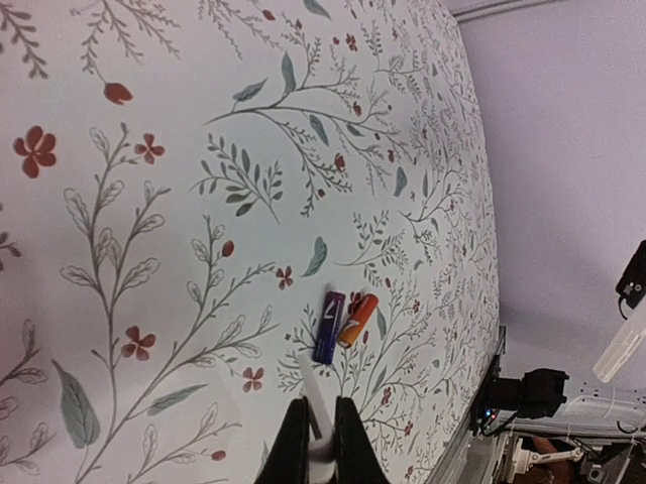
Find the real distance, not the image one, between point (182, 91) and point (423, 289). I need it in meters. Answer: 0.272 meters
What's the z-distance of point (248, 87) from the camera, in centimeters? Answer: 16.3 centimeters
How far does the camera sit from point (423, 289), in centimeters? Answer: 32.1 centimeters
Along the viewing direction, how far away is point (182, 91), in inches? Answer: 5.2 inches
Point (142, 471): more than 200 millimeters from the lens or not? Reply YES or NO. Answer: NO
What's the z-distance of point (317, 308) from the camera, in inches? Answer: 7.7 inches
